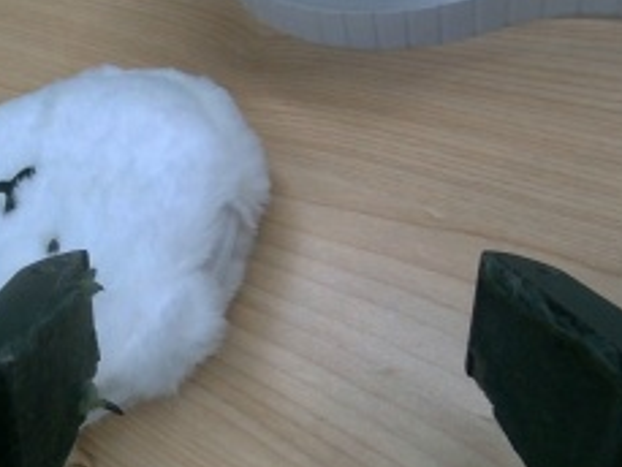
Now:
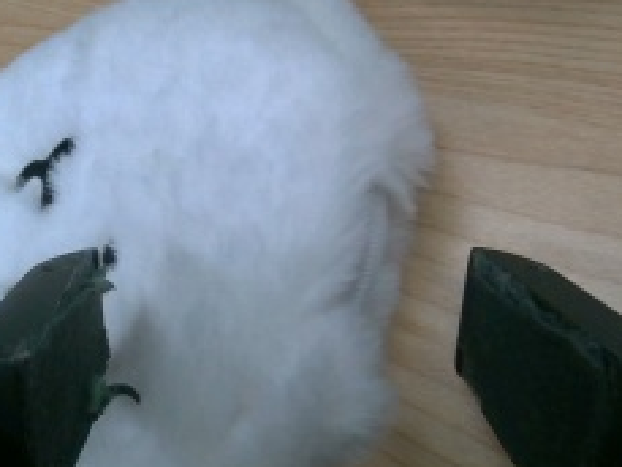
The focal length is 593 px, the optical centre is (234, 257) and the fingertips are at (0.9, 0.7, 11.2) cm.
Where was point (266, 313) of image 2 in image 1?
[154, 272]
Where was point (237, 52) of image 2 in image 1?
[153, 120]
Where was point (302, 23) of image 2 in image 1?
[196, 106]
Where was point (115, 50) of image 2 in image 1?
[71, 110]
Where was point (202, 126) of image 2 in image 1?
[125, 162]
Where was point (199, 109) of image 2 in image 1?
[124, 152]
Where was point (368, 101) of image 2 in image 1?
[229, 156]
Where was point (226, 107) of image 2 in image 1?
[142, 152]
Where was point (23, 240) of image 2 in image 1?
out of view
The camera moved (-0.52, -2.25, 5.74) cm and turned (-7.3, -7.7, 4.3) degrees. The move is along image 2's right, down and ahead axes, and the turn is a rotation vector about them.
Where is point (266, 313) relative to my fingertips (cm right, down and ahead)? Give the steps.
Match in image 1: (154, 272)
Lens distortion: small
Corrected for the turn = (154, 272) rotated by (7.3, 7.7, -4.3) degrees = (233, 199)
Parallax in y = 199 − 313 = -114 px
Pixels from centre = 199 − 257 = -58 px
Depth = (focal length × move down − pixels from centre × move ahead) ÷ parallax = (593 × (-2.25) − (-58) × 5.74) ÷ (-114) = (-1334.25 − (-332.92)) ÷ (-114) = -1001.33 ÷ (-114) = 8.8 cm
Right of the camera = (x − centre x) × depth ÷ focal length = (266 − 234) × 8.8 ÷ 593 = 0.5 cm
Down from the camera = (y − centre y) × depth ÷ focal length = (313 − 257) × 8.8 ÷ 593 = 0.8 cm
Offset = (right, down, depth) − fingertips = (0.5, 0.8, 8.8) − (0.9, 0.7, 11.2) = (-0.4, 0.1, -2.4) cm
Between the fingers? yes
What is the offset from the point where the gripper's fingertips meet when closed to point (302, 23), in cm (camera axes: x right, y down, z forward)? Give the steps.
Match in image 1: (196, 106)
Lens distortion: small
Corrected for the turn = (196, 106) rotated by (7.3, 7.7, -4.3) degrees = (261, 23)
Parallax in x = 261 − 302 = -41 px
Pixels from centre = 261 − 234 = 27 px
Depth = (focal length × move right − pixels from centre × move ahead) ÷ parallax = (593 × (-0.52) − 27 × 5.74) ÷ (-41) = (-308.36 − 154.98) ÷ (-41) = -463.34 ÷ (-41) = 11.3 cm
Right of the camera = (x − centre x) × depth ÷ focal length = (302 − 234) × 11.3 ÷ 593 = 1.3 cm
Down from the camera = (y − centre y) × depth ÷ focal length = (23 − 257) × 11.3 ÷ 593 = -4.5 cm
Offset = (right, down, depth) − fingertips = (1.3, -4.5, 11.3) − (0.9, 0.7, 11.2) = (0.4, -5.2, 0.1) cm
Between the fingers? no
